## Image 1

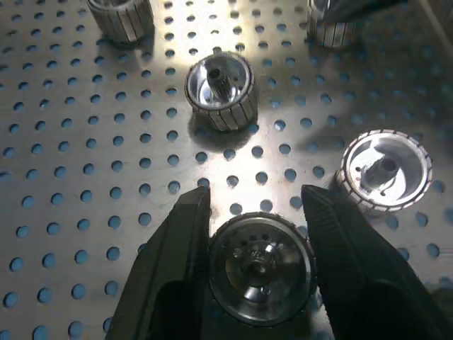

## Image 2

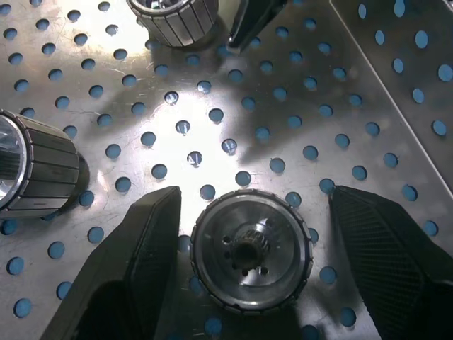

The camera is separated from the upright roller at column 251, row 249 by 78 mm.
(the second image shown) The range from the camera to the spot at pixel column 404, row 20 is 107 mm.
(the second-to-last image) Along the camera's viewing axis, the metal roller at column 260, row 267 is 96 mm out.
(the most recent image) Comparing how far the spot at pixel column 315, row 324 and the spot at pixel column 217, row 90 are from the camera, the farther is the spot at pixel column 217, row 90.
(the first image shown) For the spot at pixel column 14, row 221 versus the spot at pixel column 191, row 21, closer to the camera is the spot at pixel column 14, row 221.
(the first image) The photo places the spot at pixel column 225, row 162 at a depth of 148 mm.
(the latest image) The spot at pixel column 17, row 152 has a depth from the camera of 92 mm.
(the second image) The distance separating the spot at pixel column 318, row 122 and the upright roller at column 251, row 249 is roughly 65 mm.
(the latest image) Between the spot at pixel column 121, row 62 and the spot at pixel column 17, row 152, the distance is 59 mm.
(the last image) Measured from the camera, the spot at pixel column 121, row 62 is 125 mm away.
